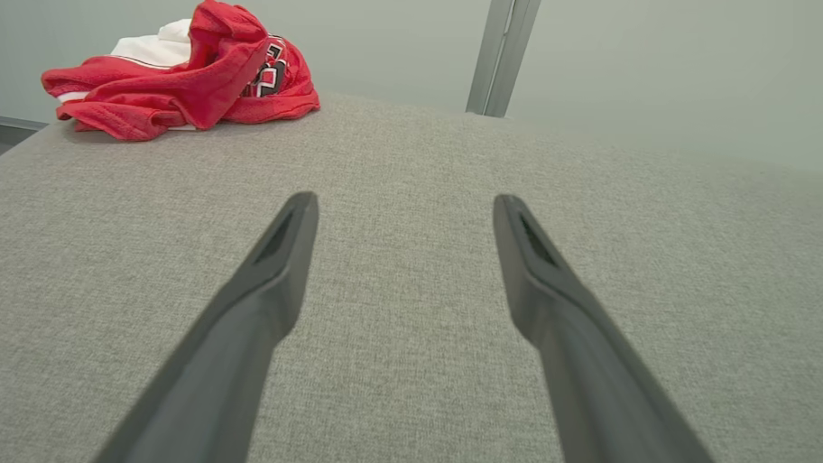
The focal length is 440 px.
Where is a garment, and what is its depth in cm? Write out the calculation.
Location: (136, 93)
Endpoints: (44, 88), (299, 51)
Apparent size = √((299 − 44)² + (88 − 51)²) = 258 px
True size ≈ 21.7 cm
Depth = focal length × true size ÷ apparent size = 440 × 21.7 ÷ 258 = 37.0 cm
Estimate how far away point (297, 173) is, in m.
0.32
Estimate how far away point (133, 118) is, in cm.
33.0
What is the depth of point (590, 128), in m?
0.79
